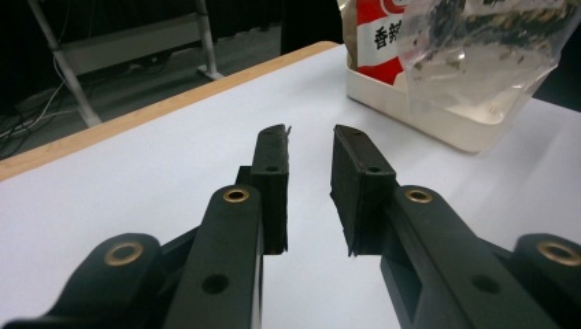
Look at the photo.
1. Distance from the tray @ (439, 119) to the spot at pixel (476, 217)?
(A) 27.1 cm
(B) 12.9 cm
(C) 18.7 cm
B
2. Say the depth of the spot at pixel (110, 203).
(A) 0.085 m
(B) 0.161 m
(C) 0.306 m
C
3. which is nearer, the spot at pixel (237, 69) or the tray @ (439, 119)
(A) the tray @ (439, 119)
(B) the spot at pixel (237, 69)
A
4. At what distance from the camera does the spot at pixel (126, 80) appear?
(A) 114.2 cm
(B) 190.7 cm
B
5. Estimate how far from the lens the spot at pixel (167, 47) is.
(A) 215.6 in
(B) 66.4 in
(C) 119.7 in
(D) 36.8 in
B
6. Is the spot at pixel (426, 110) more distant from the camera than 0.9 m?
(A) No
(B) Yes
A
